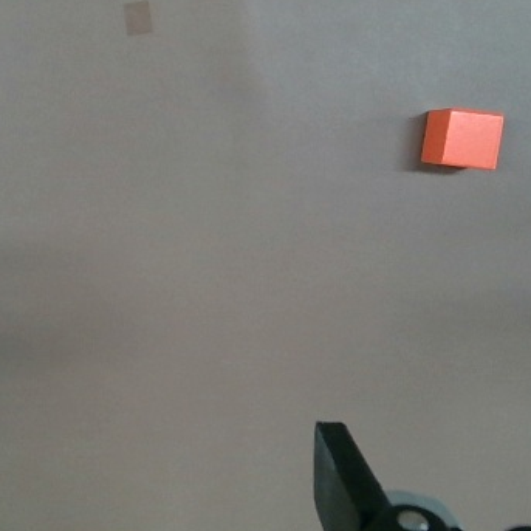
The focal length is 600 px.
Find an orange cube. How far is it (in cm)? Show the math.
Pixel: (460, 135)
Endpoints: (459, 165), (466, 108)
Size in the image = sqrt((466 - 459)**2 + (165 - 108)**2) = 57 px
Actual size ~ 5.0 cm
Depth = focal length * actual size / size in the image = 600 * 5.0 / 57 = 52.6 cm
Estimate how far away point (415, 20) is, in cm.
55.5
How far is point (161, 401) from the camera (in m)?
0.60
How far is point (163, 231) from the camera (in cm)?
57.8
